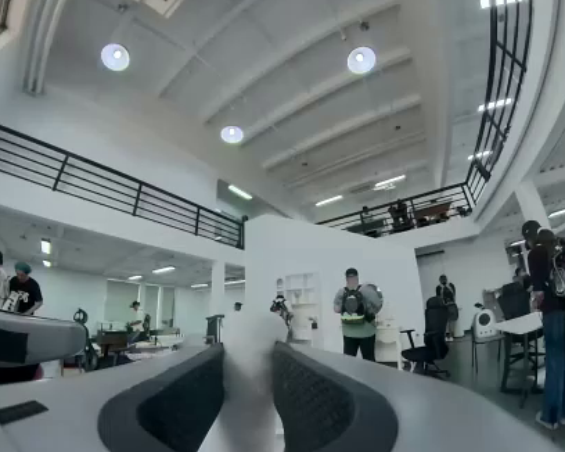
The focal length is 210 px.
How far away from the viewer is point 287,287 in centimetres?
432.7

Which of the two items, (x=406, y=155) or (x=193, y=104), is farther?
(x=406, y=155)

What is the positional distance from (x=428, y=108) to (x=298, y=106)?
340.3 cm

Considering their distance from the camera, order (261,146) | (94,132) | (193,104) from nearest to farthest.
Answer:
(94,132), (193,104), (261,146)

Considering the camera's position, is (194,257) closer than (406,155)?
Yes

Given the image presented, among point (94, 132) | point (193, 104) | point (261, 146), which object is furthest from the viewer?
point (261, 146)

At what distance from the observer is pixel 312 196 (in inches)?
353.93

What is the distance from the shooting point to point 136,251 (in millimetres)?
4044

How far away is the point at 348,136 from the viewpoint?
6.158m

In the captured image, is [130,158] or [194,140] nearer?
[130,158]

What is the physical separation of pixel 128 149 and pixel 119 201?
1.231 m

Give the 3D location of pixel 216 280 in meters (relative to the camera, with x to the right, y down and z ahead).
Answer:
(-1.477, 1.236, 4.458)

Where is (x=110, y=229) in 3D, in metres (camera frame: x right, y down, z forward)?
(-2.826, 0.005, 2.774)

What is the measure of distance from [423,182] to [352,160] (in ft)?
10.251

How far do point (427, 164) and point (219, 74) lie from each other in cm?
725.1

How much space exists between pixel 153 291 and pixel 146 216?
4.717m

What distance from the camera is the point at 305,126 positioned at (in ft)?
19.331

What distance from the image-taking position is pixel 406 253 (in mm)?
3522

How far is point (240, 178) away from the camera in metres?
6.254

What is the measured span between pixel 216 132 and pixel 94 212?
412.3cm

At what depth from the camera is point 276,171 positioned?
7500 mm

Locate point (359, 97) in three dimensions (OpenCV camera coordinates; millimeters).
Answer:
(2055, -3338, 5023)

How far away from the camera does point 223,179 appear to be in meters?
5.723
